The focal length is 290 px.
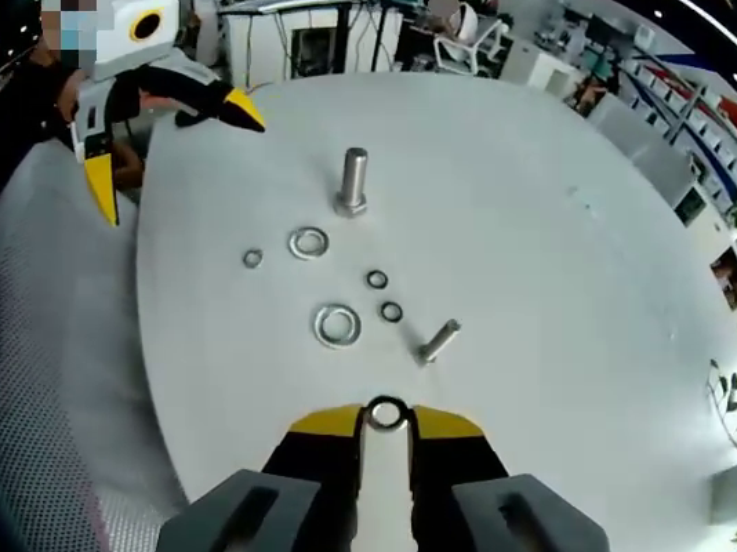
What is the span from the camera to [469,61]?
5.184ft

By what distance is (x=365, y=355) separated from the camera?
0.205 metres

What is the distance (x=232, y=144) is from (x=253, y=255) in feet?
0.640

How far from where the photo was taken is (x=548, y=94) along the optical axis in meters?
0.727

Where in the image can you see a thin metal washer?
[387,413]

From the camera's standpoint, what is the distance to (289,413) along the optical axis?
17.6 centimetres

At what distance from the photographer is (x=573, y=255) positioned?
29.4 centimetres

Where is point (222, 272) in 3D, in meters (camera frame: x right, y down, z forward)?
(-0.123, -0.003, 0.227)

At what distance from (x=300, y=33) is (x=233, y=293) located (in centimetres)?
261.5

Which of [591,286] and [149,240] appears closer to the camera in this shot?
[149,240]

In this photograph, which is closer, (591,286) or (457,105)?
(591,286)

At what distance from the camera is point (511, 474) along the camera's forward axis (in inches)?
6.42

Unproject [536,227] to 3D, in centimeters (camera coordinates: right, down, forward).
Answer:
(20.1, -6.0, 30.9)

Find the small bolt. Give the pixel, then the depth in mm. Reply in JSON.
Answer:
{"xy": [439, 342], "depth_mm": 177}

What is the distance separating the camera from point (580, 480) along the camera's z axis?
6.12 inches

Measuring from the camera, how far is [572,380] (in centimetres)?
20.8

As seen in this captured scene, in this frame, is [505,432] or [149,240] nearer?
[505,432]

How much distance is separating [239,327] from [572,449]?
11.59 inches

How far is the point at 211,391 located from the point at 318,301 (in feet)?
0.351
